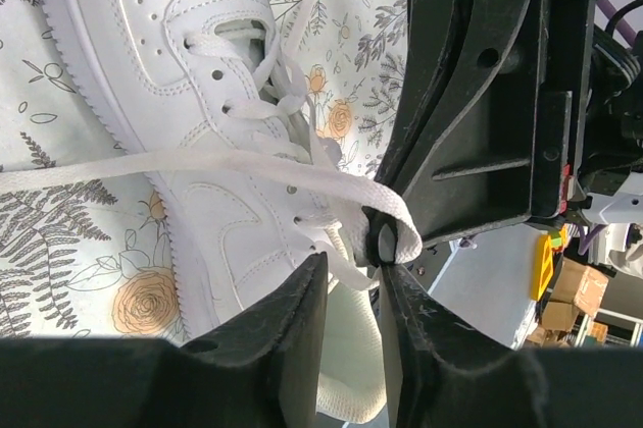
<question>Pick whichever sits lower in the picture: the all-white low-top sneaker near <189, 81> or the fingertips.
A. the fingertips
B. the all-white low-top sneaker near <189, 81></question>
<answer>A.</answer>
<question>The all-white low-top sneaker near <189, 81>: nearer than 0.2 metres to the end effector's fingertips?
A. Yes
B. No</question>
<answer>A.</answer>
